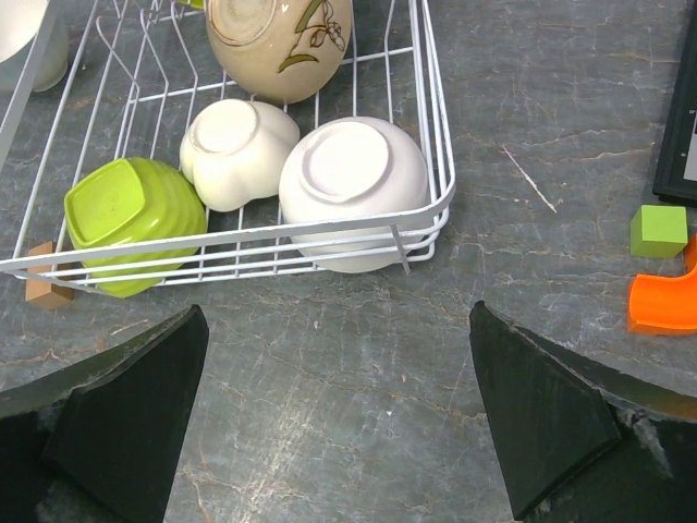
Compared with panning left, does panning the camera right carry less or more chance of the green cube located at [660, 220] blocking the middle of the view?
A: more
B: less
A
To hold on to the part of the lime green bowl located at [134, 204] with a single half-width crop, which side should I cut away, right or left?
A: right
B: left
A
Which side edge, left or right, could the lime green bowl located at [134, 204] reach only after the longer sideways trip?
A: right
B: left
A
